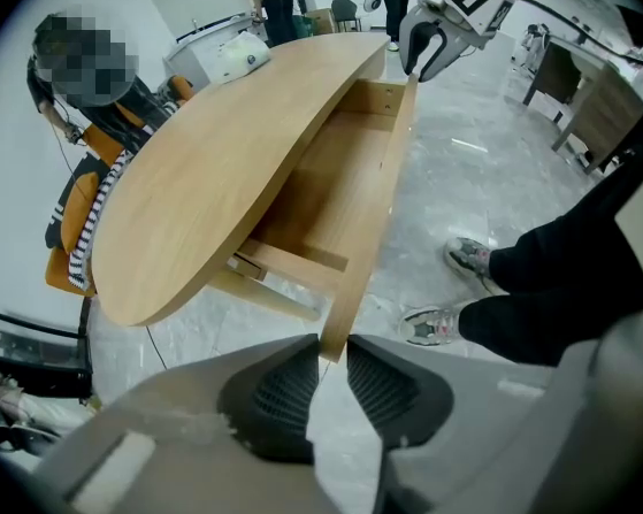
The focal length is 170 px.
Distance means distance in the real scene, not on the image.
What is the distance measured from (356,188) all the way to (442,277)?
0.446m

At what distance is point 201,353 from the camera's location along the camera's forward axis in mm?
540

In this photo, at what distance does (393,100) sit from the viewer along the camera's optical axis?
226 mm

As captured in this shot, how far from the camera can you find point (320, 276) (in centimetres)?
12.9

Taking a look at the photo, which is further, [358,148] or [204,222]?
[358,148]

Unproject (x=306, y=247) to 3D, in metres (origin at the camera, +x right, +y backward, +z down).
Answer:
(-0.017, -0.195, -0.010)

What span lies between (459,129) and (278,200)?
3.600ft

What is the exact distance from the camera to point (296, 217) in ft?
0.705

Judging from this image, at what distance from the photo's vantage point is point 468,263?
1.370ft

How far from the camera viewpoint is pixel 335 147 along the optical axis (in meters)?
0.244

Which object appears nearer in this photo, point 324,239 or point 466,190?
point 324,239

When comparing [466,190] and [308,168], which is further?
[466,190]

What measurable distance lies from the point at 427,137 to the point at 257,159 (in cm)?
93.1

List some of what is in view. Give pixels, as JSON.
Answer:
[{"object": "seated person", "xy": [134, 105]}]

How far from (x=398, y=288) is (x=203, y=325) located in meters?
0.706

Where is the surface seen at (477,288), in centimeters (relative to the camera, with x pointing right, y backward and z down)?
(49.5, -43.5, 10.5)

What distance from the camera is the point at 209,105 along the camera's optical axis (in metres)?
0.226

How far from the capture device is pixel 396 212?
1.864 ft
